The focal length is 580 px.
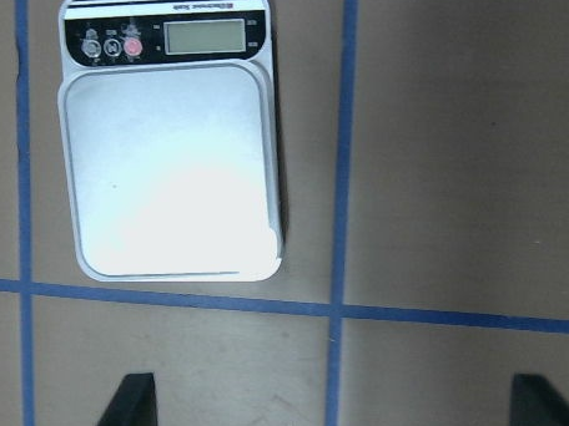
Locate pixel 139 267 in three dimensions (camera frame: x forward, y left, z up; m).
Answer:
(0.400, 0.101, -0.038)

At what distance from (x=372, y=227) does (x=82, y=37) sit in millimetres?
245

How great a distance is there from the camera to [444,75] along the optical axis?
0.41 metres

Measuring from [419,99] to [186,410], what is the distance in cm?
29.4

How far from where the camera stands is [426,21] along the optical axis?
0.40 m

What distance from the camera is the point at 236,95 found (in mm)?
381

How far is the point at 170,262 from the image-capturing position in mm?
398

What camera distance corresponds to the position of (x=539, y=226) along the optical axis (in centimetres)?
41.8

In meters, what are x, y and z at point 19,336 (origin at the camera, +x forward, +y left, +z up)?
(0.452, 0.208, -0.098)

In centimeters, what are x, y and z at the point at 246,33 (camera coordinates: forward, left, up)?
(39.1, 2.6, 12.2)

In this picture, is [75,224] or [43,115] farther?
[43,115]

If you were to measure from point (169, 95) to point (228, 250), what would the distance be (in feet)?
0.37

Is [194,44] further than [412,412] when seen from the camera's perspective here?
No

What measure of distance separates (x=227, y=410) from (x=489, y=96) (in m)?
0.30

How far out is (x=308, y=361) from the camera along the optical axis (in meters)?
0.44

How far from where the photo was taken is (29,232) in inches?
17.37

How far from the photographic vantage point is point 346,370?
0.44m

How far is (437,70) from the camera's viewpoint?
0.41m

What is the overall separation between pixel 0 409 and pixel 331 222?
0.997ft

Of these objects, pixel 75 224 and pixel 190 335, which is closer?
pixel 75 224

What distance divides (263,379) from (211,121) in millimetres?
201
